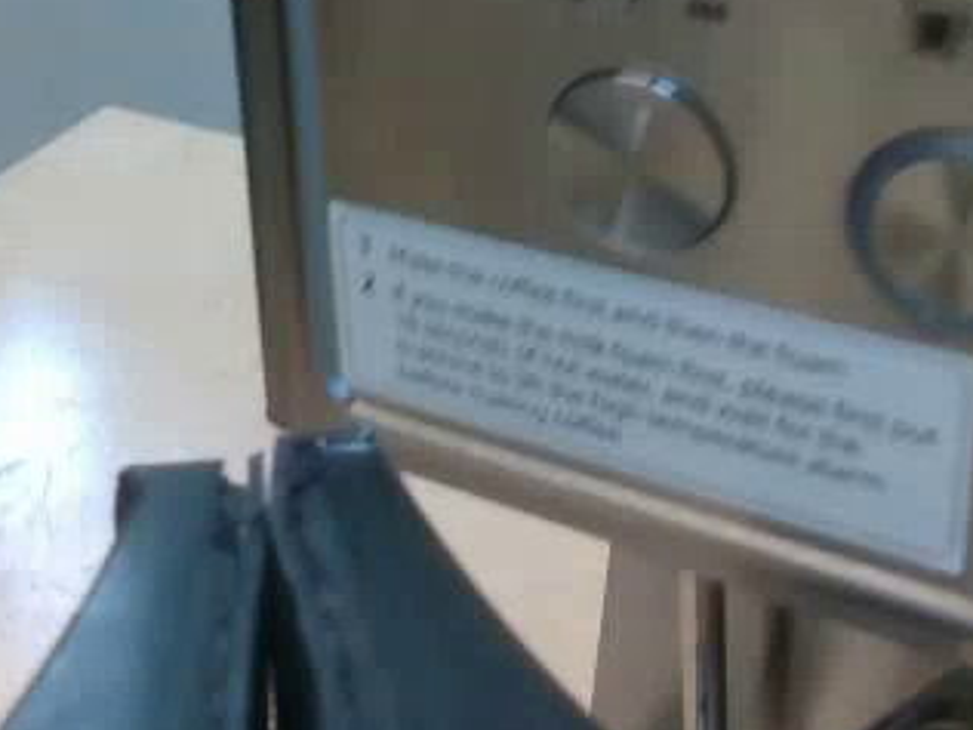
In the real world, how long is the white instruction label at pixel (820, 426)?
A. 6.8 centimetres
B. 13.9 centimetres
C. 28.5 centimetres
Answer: A. 6.8 centimetres
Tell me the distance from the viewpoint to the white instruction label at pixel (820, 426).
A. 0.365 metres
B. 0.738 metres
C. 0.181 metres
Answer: C. 0.181 metres
